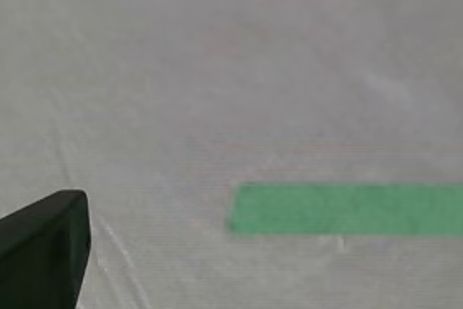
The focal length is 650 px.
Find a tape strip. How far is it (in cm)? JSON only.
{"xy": [400, 210], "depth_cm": 24.1}
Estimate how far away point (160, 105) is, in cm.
24.1
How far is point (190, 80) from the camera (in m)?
0.241
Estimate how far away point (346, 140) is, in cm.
24.1
